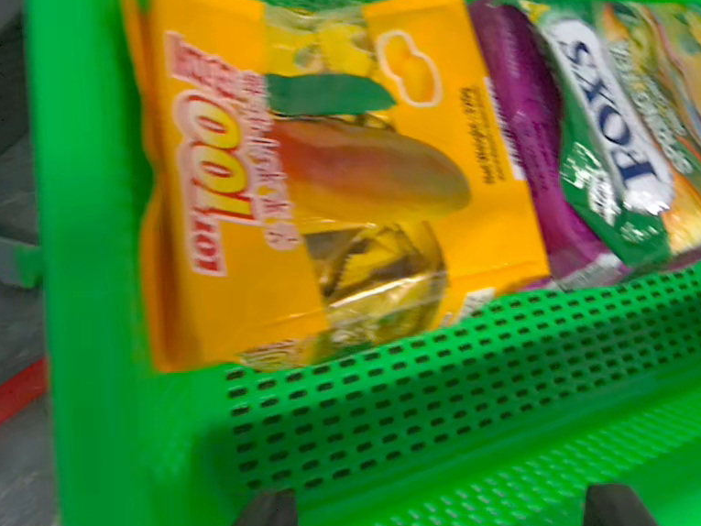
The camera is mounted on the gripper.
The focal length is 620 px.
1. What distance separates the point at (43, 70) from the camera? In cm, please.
Maybe 18.6 cm.
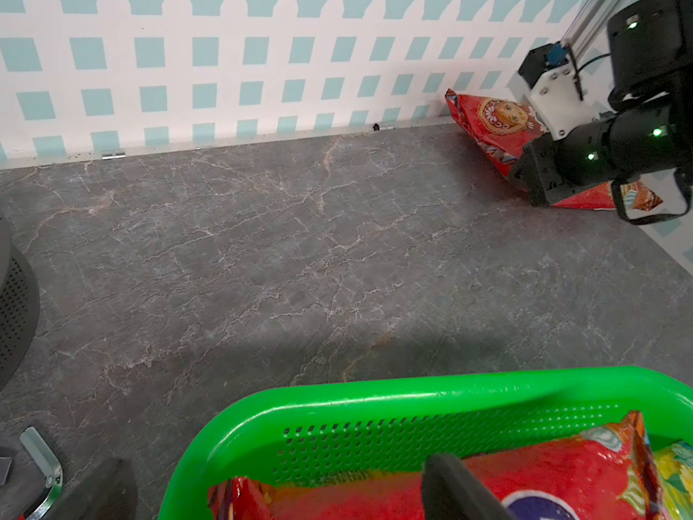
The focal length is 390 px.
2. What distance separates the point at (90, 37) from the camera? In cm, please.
Maybe 34.2 cm.
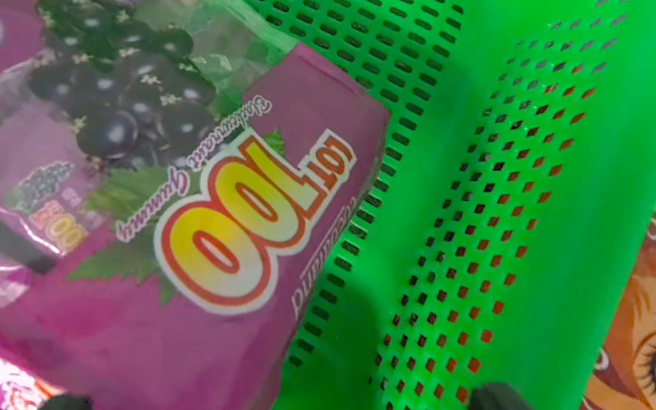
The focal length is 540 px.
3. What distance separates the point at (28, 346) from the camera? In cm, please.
Maybe 11.4 cm.
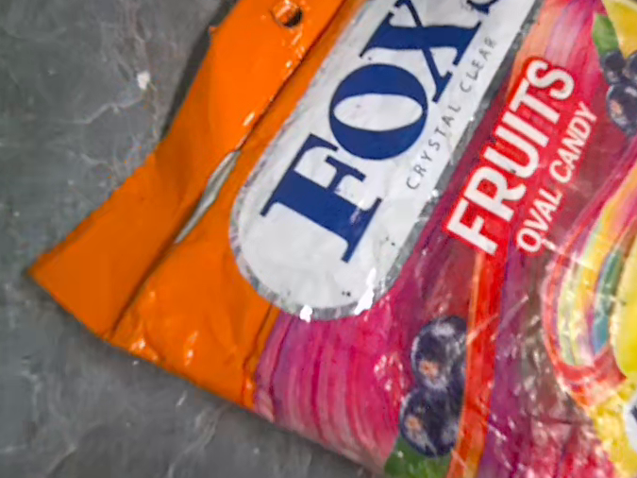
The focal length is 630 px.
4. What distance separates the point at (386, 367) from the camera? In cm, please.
Maybe 11.9 cm.
